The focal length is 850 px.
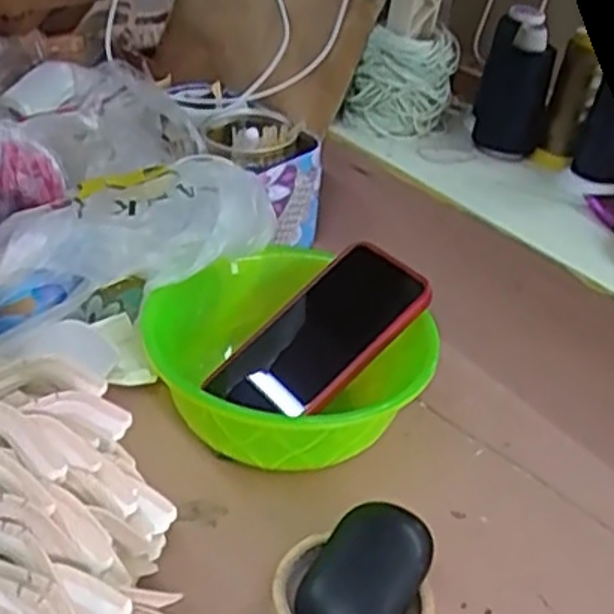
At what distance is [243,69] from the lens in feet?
2.981

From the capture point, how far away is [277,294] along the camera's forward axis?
64.7 centimetres

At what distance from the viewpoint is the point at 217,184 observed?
0.597 metres

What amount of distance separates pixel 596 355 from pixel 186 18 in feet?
1.797

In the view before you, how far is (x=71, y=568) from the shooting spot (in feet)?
1.291

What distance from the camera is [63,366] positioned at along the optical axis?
494 mm

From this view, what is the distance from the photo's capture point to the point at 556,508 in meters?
0.555

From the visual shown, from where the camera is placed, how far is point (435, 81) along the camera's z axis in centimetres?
77.4

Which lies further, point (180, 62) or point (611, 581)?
point (180, 62)

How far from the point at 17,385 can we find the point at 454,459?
29.1cm

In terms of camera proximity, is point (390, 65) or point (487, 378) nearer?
point (487, 378)

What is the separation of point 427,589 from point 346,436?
3.91 inches

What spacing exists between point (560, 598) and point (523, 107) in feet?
1.434

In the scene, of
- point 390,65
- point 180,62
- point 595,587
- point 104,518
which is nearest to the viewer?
point 104,518

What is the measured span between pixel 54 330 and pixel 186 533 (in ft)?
0.586

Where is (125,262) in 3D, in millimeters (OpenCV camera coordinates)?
(-124, -30, 572)

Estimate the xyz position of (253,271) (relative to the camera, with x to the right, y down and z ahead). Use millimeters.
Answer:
(-40, -26, 628)

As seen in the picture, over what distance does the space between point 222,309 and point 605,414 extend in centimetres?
29.5

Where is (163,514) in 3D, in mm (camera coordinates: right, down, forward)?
(-82, 118, 479)

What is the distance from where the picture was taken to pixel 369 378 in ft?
1.857

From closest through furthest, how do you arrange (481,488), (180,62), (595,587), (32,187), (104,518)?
(104,518) → (595,587) → (481,488) → (32,187) → (180,62)

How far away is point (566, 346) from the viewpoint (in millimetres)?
655

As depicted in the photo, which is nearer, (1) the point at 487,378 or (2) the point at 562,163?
(1) the point at 487,378
